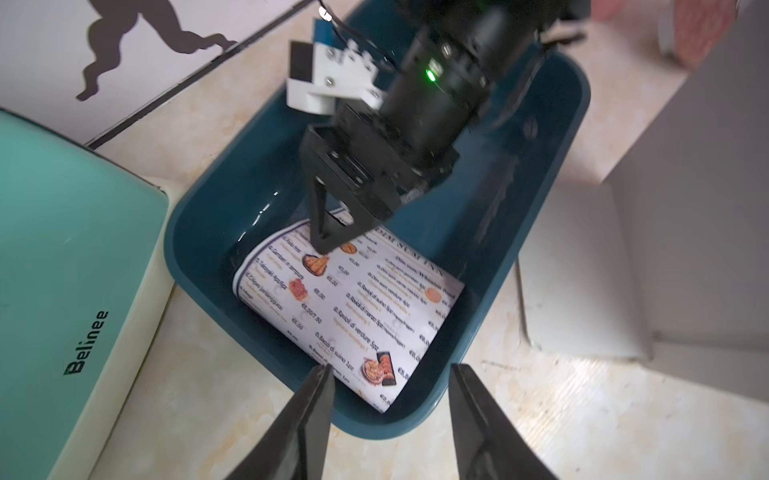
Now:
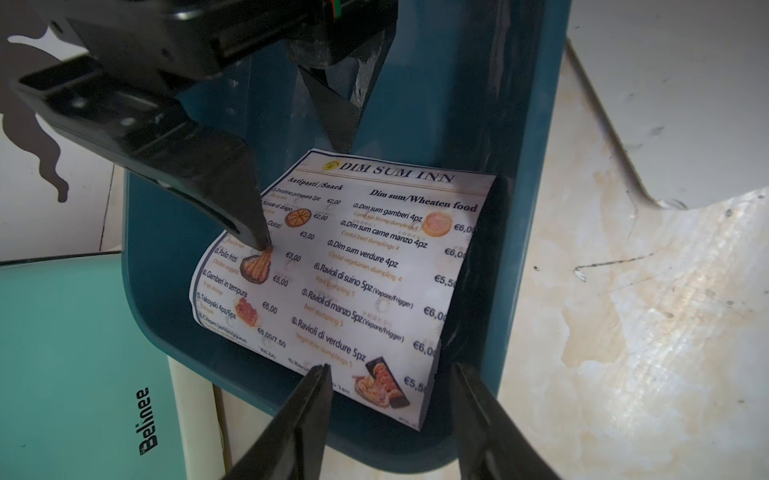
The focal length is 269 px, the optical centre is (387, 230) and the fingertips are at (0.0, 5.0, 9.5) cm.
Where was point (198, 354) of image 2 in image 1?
[213, 298]
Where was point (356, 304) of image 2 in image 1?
[380, 316]
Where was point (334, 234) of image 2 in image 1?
[372, 270]
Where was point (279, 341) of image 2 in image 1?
[317, 318]
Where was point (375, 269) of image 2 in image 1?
[396, 302]
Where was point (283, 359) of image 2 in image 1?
[310, 331]
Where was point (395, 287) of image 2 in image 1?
[406, 317]
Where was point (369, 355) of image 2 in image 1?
[381, 348]
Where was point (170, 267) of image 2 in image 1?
[209, 224]
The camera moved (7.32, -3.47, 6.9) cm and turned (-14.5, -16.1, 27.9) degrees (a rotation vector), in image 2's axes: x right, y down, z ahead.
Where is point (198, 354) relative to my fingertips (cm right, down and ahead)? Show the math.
In image 1: (213, 298)
Lens distortion: small
With the camera's turn undone = (213, 298) rotated by (14.5, 16.1, -27.9) degrees = (337, 272)
Shift in x = 337 - 198 = 139 px
Pixels from centre = 337 - 387 = -50 px
Depth = (focal length × move right - pixels from centre × move ahead) / shift = (269 × 7.32 - (-50) × 6.9) / 139 = (1969.08 - (-345)) / 139 = 2314.08 / 139 = 16.6 cm
Right of the camera ≈ -11.7 cm
Down from the camera ≈ 7.3 cm
Offset = (right, down, depth) - fingertips = (-11.7, 7.3, 16.6) - (0.0, 5.0, 9.5) = (-11.7, 2.3, 7.1) cm
Is that point where the fingertips would close? no
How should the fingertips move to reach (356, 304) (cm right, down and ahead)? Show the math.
In image 1: (380, 316)
Lens distortion: small
With the camera's turn undone = (380, 316) rotated by (14.5, 16.1, -27.9) degrees = (479, 225)
Shift in x = 479 - 356 = 123 px
Pixels from centre = 479 - 387 = 92 px
Depth = (focal length × move right - pixels from centre × move ahead) / shift = (269 × 7.32 - 92 × 6.9) / 123 = (1969.08 - 634.8) / 123 = 1334.28 / 123 = 10.8 cm
Right of the camera ≈ -1.3 cm
Down from the camera ≈ 2.8 cm
Offset = (right, down, depth) - fingertips = (-1.3, 2.8, 10.8) - (0.0, 5.0, 9.5) = (-1.3, -2.2, 1.3) cm
Is that point where the fingertips would close? no
